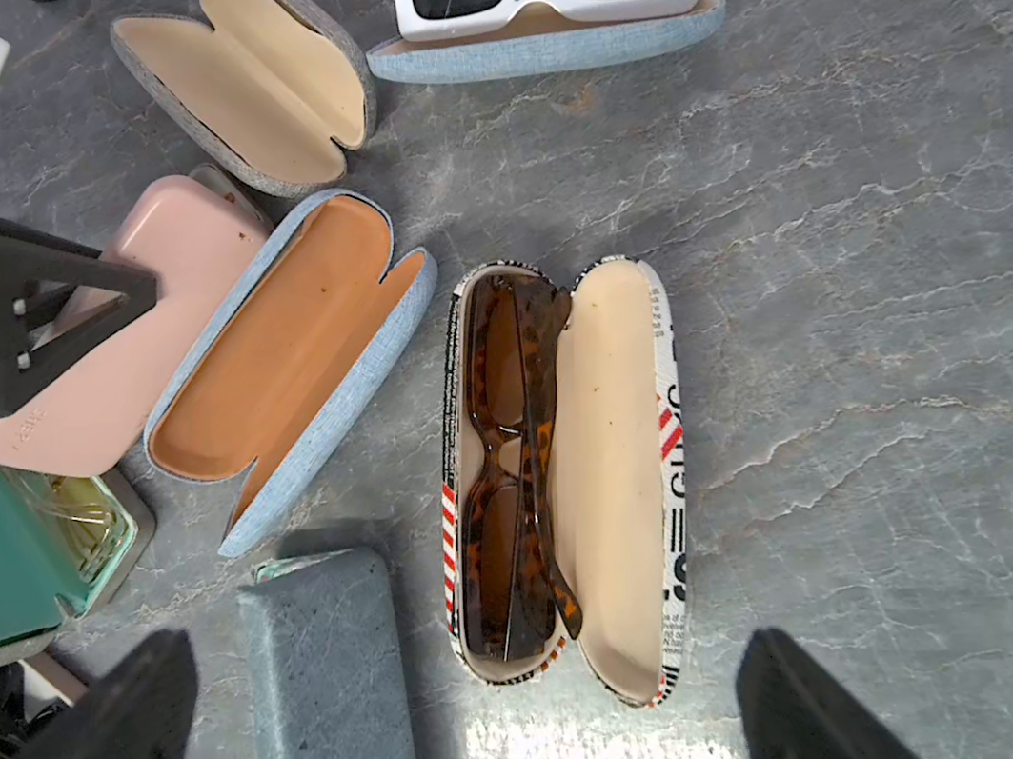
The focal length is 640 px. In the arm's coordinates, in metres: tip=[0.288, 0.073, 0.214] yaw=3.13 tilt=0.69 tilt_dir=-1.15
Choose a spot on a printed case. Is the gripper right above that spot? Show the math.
Printed case: at (617, 466)
Spot straight below the gripper: (602, 513)
Gap right in the picture ≈ 0.007 m
Gap up in the picture ≈ 0.017 m
Picture right, in the arm's axes = (cos(yaw), sin(yaw)) = (cos(3.13), sin(3.13)) = (-1.000, 0.012)
Picture up, in the arm's axes = (-sin(yaw), cos(yaw)) = (-0.012, -1.000)
Move = gap right × picture right + gap up × picture up = 0.007 × (-1.000, 0.012) + 0.017 × (-0.012, -1.000) = (-0.007, -0.017) m
New position = tip + move = (0.288, 0.073) + (-0.007, -0.017) = (0.281, 0.056) m
Length of the move = √((-0.007)² + (-0.017)²) = 0.018 m
Lined up (within 0.02 m)? 0.018 < 0.02, so yes
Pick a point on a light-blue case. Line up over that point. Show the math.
Light-blue case: at (539, 48)
Spot straight below the gripper: (602, 513)
Gap right in the picture ≈ -0.018 m
Gap up in the picture ≈ 0.174 m
Picture right, in the arm's axes = (cos(yaw), sin(yaw)) = (cos(3.13), sin(3.13)) = (-1.000, 0.012)
Picture up, in the arm's axes = (-sin(yaw), cos(yaw)) = (-0.012, -1.000)
Move = gap right × picture right + gap up × picture up = -0.018 × (-1.000, 0.012) + 0.174 × (-0.012, -1.000) = (0.016, -0.174) m
New position = tip + move = (0.288, 0.073) + (0.016, -0.174) = (0.304, -0.101) m
Length of the move = √(0.016² + (-0.174)²) = 0.175 m
Lined up before the move (within 0.02 m)? 0.175 ≥ 0.02, so no
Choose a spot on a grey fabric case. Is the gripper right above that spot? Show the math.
Grey fabric case: at (254, 57)
Spot straight below the gripper: (602, 513)
Gap right in the picture ≈ -0.193 m
Gap up in the picture ≈ 0.223 m
Picture right, in the arm's axes = (cos(yaw), sin(yaw)) = (cos(3.13), sin(3.13)) = (-1.000, 0.012)
Picture up, in the arm's axes = (-sin(yaw), cos(yaw)) = (-0.012, -1.000)
Move = gap right × picture right + gap up × picture up = -0.193 × (-1.000, 0.012) + 0.223 × (-0.012, -1.000) = (0.190, -0.225) m
New position = tip + move = (0.288, 0.073) + (0.190, -0.225) = (0.478, -0.152) m
Length of the move = √(0.190² + (-0.225)²) = 0.294 m
Lined up (within 0.02 m)? 0.294 ≥ 0.02, so no
